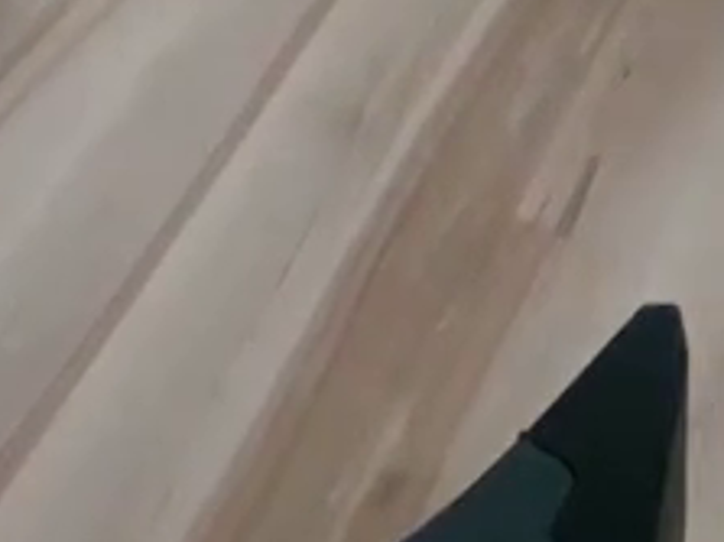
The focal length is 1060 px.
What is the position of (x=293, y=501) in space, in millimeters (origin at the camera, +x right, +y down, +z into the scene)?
(-16, 59, 292)

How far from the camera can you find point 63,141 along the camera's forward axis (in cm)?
35.5

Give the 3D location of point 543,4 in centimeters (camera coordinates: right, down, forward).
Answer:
(5.9, -8.8, 33.7)

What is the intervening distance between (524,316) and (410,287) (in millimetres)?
34

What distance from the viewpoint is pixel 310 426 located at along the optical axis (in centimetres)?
29.9

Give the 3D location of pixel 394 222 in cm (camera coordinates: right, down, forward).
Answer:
(1.1, -1.5, 31.8)

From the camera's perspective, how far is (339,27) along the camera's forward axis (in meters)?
0.351

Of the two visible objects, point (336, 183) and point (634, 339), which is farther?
point (336, 183)

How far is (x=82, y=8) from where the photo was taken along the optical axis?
37.6 centimetres

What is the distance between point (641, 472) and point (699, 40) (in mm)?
278

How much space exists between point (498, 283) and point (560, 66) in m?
0.076

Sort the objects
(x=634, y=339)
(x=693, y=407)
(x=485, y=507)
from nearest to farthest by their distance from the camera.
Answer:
(x=485, y=507) → (x=634, y=339) → (x=693, y=407)

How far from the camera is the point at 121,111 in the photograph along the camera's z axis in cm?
35.5

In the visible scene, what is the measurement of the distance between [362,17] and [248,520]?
0.527 feet

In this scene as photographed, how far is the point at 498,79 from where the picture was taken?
33.0 centimetres

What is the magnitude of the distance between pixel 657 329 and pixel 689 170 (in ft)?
0.722

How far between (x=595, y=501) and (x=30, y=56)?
33.9cm

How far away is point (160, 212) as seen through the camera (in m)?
0.337

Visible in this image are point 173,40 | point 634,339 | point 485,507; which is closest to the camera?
point 485,507

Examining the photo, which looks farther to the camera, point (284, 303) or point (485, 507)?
point (284, 303)

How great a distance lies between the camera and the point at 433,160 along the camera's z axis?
0.323m

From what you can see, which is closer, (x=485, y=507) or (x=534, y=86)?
(x=485, y=507)

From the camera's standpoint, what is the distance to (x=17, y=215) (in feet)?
1.139
